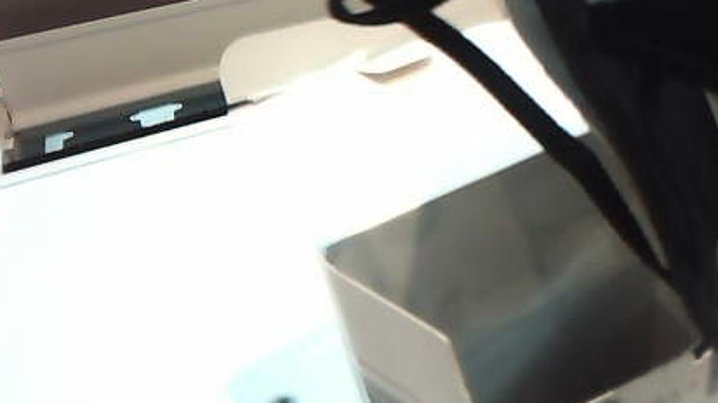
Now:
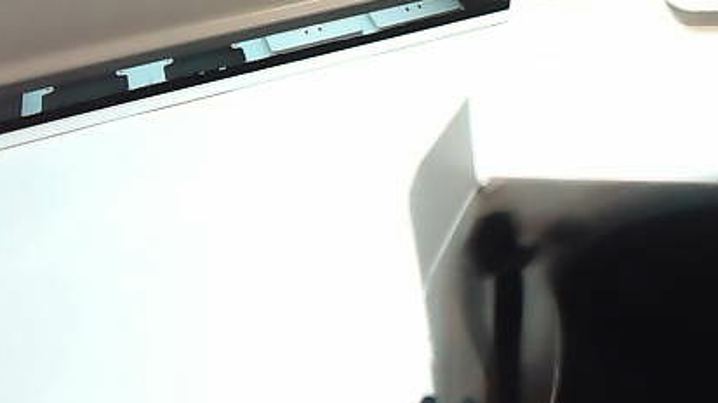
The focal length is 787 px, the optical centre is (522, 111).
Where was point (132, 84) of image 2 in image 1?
[145, 123]
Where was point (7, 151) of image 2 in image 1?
[36, 183]
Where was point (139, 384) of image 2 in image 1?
[156, 366]
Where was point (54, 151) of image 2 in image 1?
[78, 182]
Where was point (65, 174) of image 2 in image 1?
[87, 200]
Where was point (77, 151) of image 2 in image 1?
[97, 181]
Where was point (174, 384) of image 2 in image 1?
[186, 366]
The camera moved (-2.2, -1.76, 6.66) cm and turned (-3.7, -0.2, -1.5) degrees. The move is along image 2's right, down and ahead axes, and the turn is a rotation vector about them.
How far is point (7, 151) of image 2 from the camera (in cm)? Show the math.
Same point in image 1: (36, 183)
Lens distortion: small
Corrected for the turn = (36, 183) rotated by (3.7, 0.2, 1.5) degrees = (40, 119)
Parallax in x = 40 − 7 = 33 px
Pixels from centre = 40 − 522 = -482 px
Depth = (focal length × move right − pixels from centre × move ahead) / parallax = (787 × (-2.2) − (-482) × 6.66) / 33 = (-1731.4 − (-3210.12)) / 33 = 1478.72 / 33 = 44.8 cm
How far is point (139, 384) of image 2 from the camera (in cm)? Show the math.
Same point in image 1: (156, 366)
Lens distortion: small
Corrected for the turn = (156, 366) rotated by (3.7, 0.2, 1.5) degrees = (160, 301)
Parallax in y = 301 − 384 = -83 px
Pixels from centre = 301 − 111 = 190 px
Depth = (focal length × move down − pixels from centre × move ahead) / parallax = (787 × (-1.76) − 190 × 6.66) / (-83) = (-1385.12 − 1265.4) / (-83) = -2650.52 / (-83) = 31.9 cm
